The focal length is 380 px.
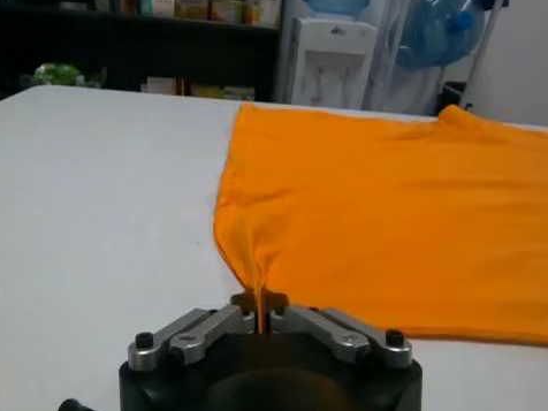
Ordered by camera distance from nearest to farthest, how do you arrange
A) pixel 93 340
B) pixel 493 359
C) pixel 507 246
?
1. pixel 93 340
2. pixel 493 359
3. pixel 507 246

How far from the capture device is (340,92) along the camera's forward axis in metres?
1.591

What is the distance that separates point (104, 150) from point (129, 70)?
5.344 ft

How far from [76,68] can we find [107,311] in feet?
6.440

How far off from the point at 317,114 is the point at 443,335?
420 millimetres

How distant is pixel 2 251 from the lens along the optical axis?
0.234 metres

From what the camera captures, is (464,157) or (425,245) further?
(464,157)

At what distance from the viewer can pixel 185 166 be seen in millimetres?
383

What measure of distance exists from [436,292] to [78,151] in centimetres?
35.8

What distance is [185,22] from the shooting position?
152.5 centimetres

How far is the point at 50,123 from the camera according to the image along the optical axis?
0.450 meters

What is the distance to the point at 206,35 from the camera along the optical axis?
175.9cm

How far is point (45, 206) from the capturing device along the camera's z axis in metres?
0.287

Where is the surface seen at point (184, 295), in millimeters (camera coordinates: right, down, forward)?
(-54, 54, 223)

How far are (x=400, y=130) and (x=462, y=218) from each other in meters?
0.230

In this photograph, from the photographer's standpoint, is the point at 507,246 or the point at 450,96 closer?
the point at 507,246

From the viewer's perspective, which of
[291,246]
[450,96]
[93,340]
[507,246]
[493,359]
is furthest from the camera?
[450,96]

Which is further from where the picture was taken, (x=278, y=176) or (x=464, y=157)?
(x=464, y=157)

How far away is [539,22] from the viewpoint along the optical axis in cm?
183.2

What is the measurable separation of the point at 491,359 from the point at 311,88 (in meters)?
1.470

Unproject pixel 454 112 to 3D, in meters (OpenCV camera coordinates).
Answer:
(0.281, -0.146, 0.628)

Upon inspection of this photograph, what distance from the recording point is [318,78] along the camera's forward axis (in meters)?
1.555

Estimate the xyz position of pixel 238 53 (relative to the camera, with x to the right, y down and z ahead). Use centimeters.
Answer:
(-17.1, -72.3, 181.0)
